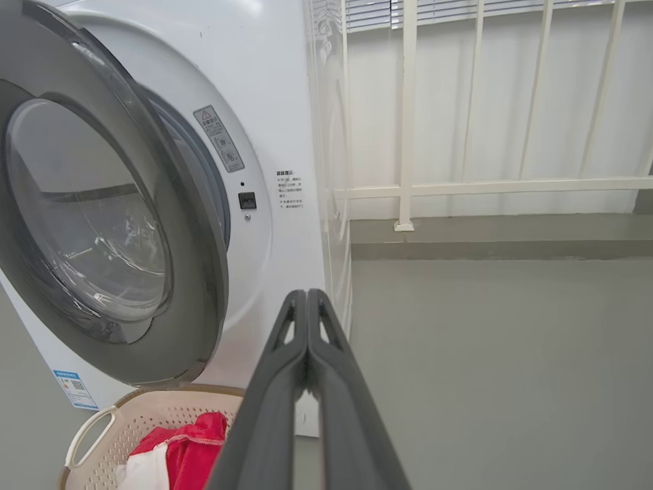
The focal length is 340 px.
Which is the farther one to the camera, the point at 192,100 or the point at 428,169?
the point at 428,169

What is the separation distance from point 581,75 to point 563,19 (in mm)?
187

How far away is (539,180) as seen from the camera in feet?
4.231

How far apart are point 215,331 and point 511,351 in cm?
73.6

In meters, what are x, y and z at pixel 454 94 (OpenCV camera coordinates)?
(0.464, -0.549, 1.307)

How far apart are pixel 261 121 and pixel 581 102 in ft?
4.325

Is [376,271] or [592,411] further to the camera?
[376,271]

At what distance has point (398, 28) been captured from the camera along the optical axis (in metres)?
1.240

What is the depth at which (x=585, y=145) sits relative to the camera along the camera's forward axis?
4.101 feet

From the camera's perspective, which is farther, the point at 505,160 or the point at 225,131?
the point at 505,160

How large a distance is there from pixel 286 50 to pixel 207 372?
0.484m

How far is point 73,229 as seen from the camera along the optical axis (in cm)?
50.4

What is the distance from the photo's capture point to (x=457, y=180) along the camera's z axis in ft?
4.618

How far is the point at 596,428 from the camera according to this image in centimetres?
59.3

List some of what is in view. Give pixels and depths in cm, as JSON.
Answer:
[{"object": "white railing", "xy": [506, 184], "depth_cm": 129.7}]

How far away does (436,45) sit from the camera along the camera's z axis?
126.2 cm

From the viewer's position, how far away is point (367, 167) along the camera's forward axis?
1431 mm

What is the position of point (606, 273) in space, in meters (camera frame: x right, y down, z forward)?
(0.872, 0.090, 1.095)
